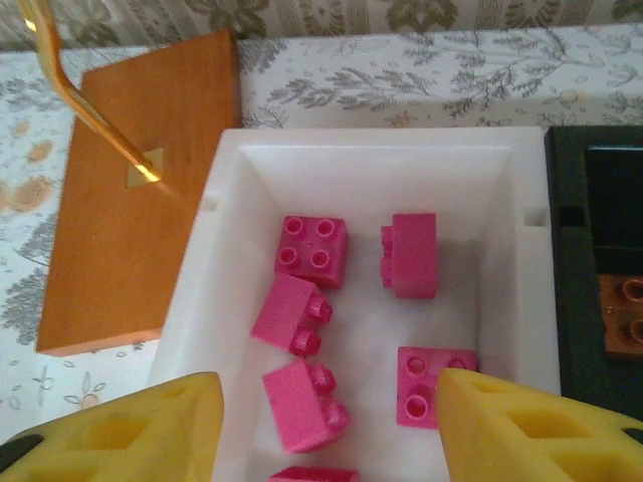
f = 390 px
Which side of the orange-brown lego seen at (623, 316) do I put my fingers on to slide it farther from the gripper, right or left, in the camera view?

left

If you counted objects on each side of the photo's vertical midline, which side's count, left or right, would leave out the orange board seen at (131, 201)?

right

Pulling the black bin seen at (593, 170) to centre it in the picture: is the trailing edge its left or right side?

right

